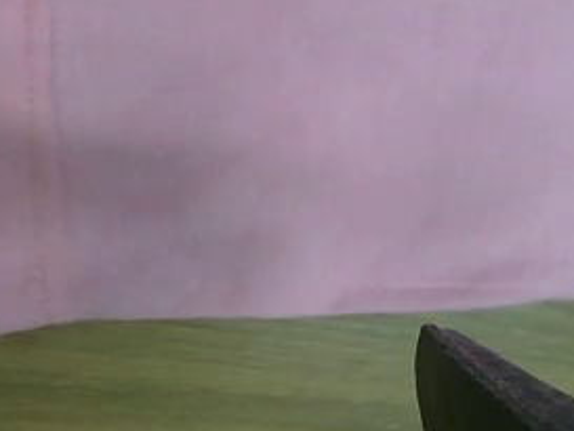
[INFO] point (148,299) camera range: 20.6 cm.
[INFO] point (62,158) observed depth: 19.0 cm.
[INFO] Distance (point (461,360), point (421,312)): 9.4 cm.
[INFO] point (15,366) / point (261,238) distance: 7.2 cm.
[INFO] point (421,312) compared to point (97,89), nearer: Point (97,89).
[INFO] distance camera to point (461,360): 12.9 cm.
